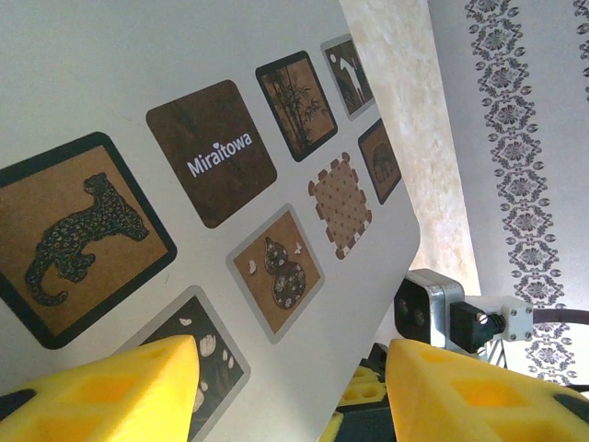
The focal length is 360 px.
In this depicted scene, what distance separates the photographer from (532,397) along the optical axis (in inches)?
2.48

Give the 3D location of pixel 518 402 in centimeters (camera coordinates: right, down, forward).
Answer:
(4.1, 3.2, 6.4)

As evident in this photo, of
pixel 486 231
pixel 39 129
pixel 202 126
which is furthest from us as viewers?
pixel 486 231

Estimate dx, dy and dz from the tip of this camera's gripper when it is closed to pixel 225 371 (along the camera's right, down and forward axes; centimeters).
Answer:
(-2.1, 1.2, 1.9)

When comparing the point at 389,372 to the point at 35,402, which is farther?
the point at 389,372

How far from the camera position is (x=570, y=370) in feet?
1.989

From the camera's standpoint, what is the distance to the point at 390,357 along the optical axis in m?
0.090

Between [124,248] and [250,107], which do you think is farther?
[250,107]

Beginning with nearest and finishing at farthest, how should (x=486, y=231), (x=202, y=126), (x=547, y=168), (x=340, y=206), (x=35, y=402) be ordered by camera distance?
(x=35, y=402) < (x=202, y=126) < (x=340, y=206) < (x=547, y=168) < (x=486, y=231)

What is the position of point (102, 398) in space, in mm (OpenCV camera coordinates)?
(-37, 34, 71)

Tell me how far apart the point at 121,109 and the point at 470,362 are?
0.344 feet

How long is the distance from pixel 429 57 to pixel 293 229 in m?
0.515

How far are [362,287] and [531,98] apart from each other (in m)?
0.559

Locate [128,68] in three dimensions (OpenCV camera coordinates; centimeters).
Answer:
(-4.4, -4.3, 9.9)

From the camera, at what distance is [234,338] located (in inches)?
4.58

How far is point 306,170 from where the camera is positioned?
15.2cm

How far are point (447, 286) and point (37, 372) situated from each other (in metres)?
0.186

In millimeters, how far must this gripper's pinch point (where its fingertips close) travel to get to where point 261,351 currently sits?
34

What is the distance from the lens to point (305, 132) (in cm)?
15.3

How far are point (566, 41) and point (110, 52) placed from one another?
2.139 feet

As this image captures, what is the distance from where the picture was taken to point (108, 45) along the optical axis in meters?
0.095

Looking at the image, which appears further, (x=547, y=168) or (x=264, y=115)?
(x=547, y=168)

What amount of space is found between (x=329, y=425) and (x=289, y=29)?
18.5 centimetres

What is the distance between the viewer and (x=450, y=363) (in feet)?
0.249

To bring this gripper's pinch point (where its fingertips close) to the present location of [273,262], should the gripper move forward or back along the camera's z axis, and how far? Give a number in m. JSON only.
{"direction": "forward", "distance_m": 0.039}

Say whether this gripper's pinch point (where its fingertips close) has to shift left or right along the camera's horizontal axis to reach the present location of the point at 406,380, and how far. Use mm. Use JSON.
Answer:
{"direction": "right", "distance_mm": 25}

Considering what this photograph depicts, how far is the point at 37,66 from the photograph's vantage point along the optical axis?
8.3 cm
